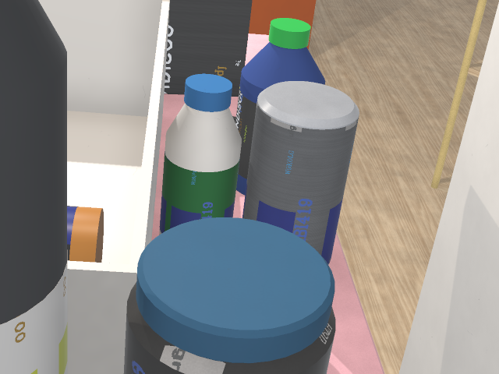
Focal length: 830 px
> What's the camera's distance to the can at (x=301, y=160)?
51.4 centimetres
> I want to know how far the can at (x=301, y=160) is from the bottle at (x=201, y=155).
6.3 centimetres
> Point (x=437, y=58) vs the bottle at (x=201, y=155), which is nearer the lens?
the bottle at (x=201, y=155)
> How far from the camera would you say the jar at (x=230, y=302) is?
29.2 centimetres
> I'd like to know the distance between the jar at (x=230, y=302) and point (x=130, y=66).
46.8 centimetres
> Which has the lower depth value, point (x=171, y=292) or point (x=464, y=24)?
point (x=171, y=292)
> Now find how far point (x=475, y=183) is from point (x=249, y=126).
50.9 centimetres
